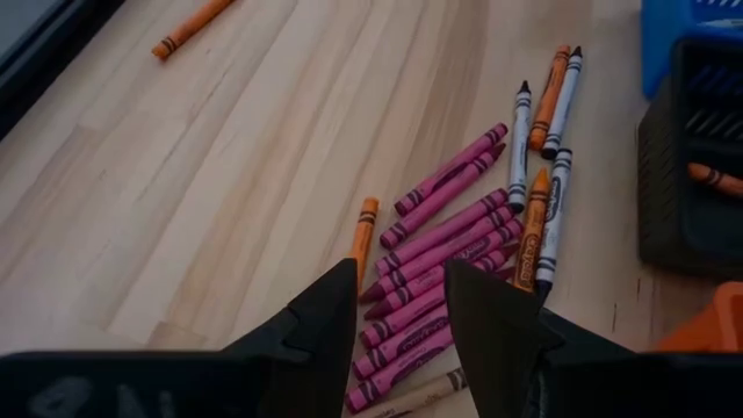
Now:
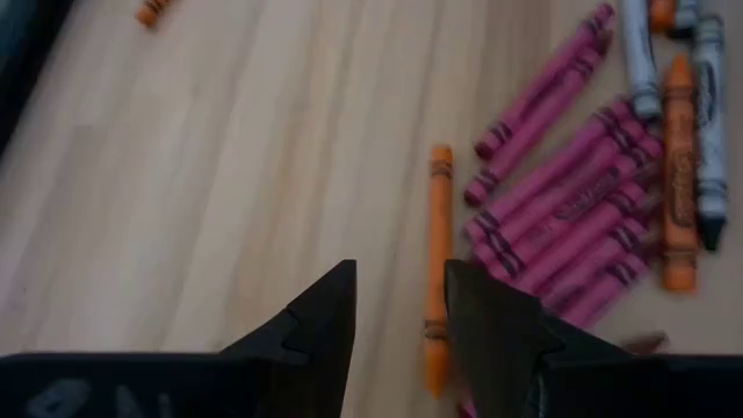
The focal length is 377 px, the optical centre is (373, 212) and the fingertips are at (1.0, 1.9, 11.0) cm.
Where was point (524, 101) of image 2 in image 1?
[435, 179]
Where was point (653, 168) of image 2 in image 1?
[512, 243]
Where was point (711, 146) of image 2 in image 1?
[551, 235]
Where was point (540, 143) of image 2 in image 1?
[441, 212]
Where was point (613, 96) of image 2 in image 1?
[496, 189]
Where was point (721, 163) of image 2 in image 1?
[555, 247]
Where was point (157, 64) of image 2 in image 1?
[161, 92]
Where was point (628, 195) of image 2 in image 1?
[493, 259]
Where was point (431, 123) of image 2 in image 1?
[368, 181]
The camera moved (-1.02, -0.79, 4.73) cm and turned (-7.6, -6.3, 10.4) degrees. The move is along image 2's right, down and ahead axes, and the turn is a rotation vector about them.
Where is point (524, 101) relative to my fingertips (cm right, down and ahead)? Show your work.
Match in image 1: (435, 179)
Lens distortion: small
Corrected for the turn = (435, 179) rotated by (7.6, 6.3, -10.4) degrees = (468, 111)
Shift in x = 468 − 524 = -56 px
Pixels from centre = 468 − 373 = 95 px
Depth = (focal length × move right − pixels from centre × move ahead) ÷ shift = (377 × (-1.02) − 95 × 4.73) ÷ (-56) = (-384.54 − 449.35) ÷ (-56) = -833.89 ÷ (-56) = 14.9 cm
Right of the camera = (x − centre x) × depth ÷ focal length = (524 − 373) × 14.9 ÷ 377 = 6.0 cm
Down from the camera = (y − centre y) × depth ÷ focal length = (101 − 212) × 14.9 ÷ 377 = -4.4 cm
From the fingertips = (right, down, depth) − fingertips = (6.0, -4.4, 14.9) − (1.0, 1.9, 11.0) = (5.0, -6.3, 3.9) cm
Is that point where the fingertips would close? no
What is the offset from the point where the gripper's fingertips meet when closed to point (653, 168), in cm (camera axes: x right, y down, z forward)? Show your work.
Match in image 1: (512, 243)
Lens distortion: small
Corrected for the turn = (512, 243) rotated by (7.6, 6.3, -10.4) degrees = (560, 163)
Shift in x = 560 − 653 = -93 px
Pixels from centre = 560 − 373 = 187 px
Depth = (focal length × move right − pixels from centre × move ahead) ÷ shift = (377 × (-1.02) − 187 × 4.73) ÷ (-93) = (-384.54 − 884.51) ÷ (-93) = -1269.05 ÷ (-93) = 13.6 cm
Right of the camera = (x − centre x) × depth ÷ focal length = (653 − 373) × 13.6 ÷ 377 = 10.1 cm
Down from the camera = (y − centre y) × depth ÷ focal length = (168 − 212) × 13.6 ÷ 377 = -1.6 cm
From the fingertips = (right, down, depth) − fingertips = (10.1, -1.6, 13.6) − (1.0, 1.9, 11.0) = (9.1, -3.5, 2.6) cm
Is that point where the fingertips would close? no
